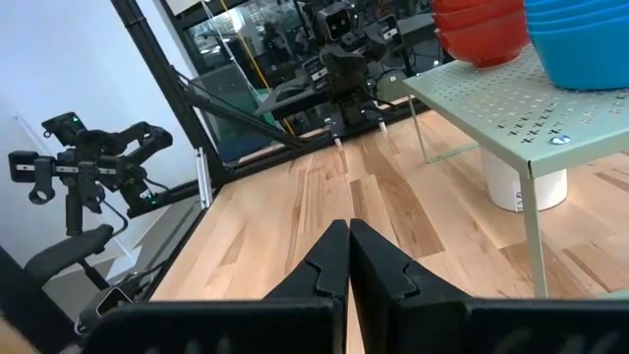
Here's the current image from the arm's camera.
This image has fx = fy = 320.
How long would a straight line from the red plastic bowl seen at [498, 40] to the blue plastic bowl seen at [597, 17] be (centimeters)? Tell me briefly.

~14.4 cm

